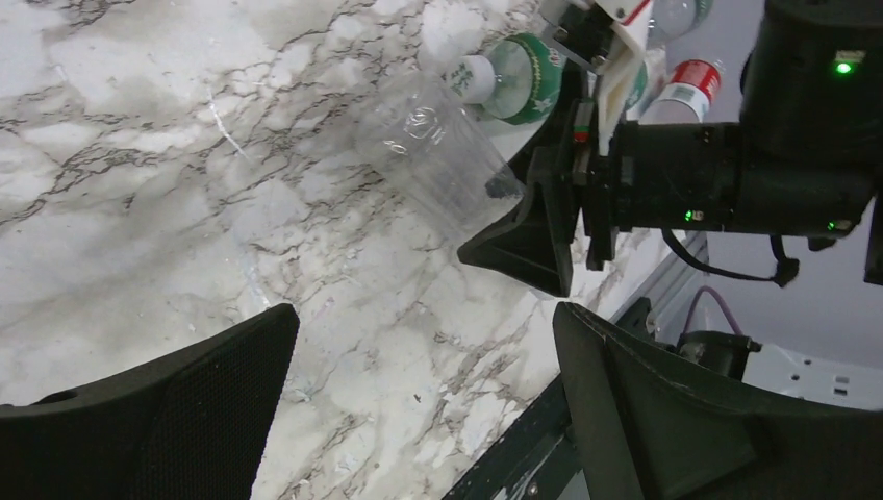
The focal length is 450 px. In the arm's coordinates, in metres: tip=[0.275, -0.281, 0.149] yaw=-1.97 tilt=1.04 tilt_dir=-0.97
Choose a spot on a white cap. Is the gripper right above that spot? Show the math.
White cap: at (470, 78)
Where the gripper would land: (261, 278)
Gap right in the image ≈ 0.119 m
Gap up in the image ≈ 0.124 m
Image right, in the arm's axes = (cos(yaw), sin(yaw)) = (cos(-1.97), sin(-1.97)) = (-0.389, -0.921)
Image up, in the arm's axes = (-sin(yaw), cos(yaw)) = (0.921, -0.389)
Move = gap right × image right + gap up × image up = 0.119 × (-0.389, -0.921) + 0.124 × (0.921, -0.389) = (0.068, -0.158) m
Target = tip + move = (0.275, -0.281) + (0.068, -0.158) = (0.343, -0.439) m
Length of the move = √(0.068² + (-0.158)²) = 0.172 m
Lined up (within 0.02 m)? 0.172 ≥ 0.02, so no
